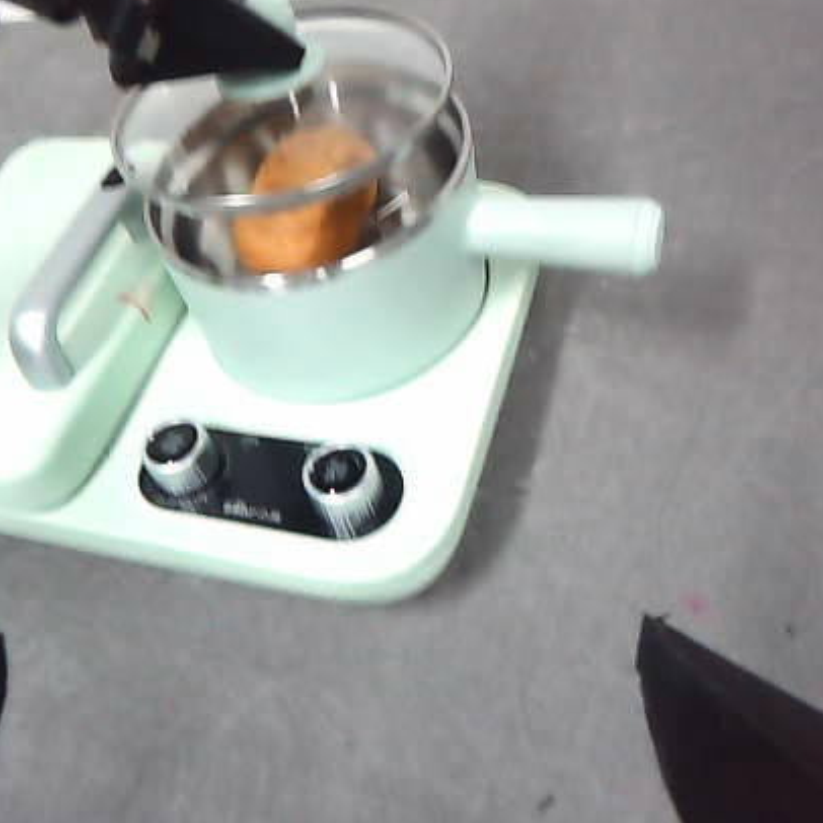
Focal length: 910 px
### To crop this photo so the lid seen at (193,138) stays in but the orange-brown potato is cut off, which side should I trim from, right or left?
right

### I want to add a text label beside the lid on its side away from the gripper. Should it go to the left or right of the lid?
left

